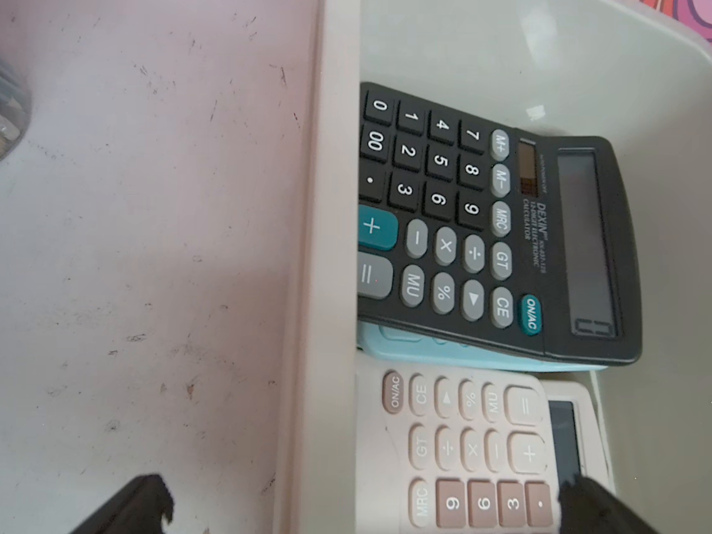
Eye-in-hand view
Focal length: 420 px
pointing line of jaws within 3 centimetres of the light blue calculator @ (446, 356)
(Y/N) N
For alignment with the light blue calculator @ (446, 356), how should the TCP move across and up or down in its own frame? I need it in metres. right 0.043 metres, down 0.044 metres
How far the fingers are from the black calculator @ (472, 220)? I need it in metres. 0.139 metres
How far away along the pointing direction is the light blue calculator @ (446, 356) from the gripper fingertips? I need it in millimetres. 104 millimetres
